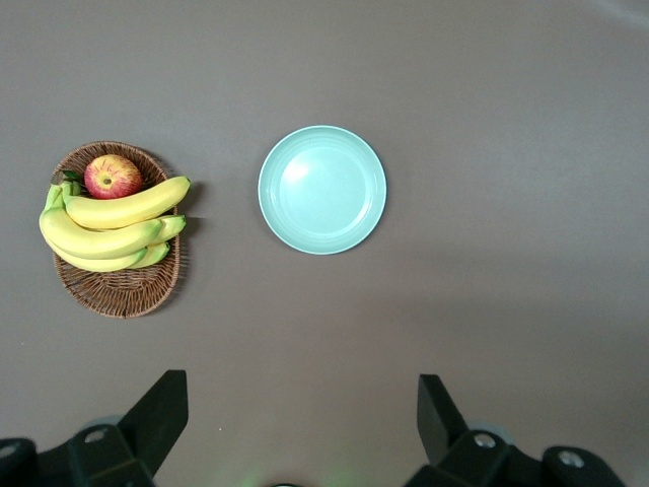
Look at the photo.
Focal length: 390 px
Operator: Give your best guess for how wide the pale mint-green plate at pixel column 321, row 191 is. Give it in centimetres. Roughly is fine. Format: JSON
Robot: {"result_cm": 20}
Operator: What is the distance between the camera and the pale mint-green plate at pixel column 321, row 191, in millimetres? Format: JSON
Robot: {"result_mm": 630}
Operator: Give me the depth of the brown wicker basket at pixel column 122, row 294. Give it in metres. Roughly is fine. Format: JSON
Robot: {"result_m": 0.65}
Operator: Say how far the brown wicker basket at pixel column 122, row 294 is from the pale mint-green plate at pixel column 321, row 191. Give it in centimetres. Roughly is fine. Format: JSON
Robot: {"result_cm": 38}
